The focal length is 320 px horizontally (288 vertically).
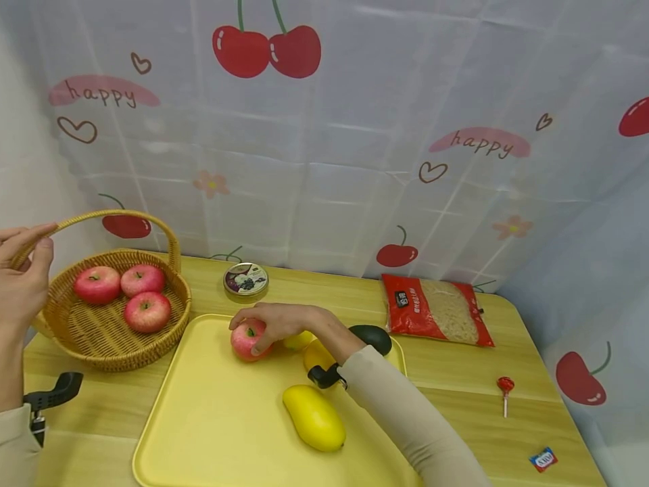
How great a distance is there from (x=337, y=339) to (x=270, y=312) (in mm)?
125

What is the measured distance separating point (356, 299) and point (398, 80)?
48.1cm

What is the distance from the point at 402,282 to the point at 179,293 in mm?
489

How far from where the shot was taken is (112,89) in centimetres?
47.7

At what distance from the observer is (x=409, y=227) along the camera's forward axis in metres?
0.70

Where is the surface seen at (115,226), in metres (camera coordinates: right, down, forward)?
(-0.449, -0.040, 0.671)

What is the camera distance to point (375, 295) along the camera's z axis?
75.4 cm

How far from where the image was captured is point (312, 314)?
500mm

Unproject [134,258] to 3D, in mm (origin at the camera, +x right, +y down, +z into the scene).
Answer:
(-402, 35, 660)

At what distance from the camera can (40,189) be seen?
57.2 centimetres

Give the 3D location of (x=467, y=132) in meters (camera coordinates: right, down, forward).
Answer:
(0.231, -0.199, 0.537)

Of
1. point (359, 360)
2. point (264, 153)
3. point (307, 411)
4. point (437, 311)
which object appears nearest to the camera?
point (359, 360)

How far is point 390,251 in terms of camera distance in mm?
751

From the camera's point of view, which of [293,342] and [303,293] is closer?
[293,342]

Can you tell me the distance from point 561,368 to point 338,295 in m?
0.46

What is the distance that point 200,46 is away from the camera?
1.423 feet

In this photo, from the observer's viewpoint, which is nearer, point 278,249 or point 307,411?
point 307,411

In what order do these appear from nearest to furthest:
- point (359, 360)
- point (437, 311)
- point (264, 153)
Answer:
point (359, 360) → point (264, 153) → point (437, 311)

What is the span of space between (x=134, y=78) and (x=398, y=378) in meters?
0.60

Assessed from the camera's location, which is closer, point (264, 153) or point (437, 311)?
point (264, 153)

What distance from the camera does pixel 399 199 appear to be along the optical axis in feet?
2.09

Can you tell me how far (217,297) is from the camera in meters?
0.71

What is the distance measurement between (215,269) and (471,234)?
0.58 metres
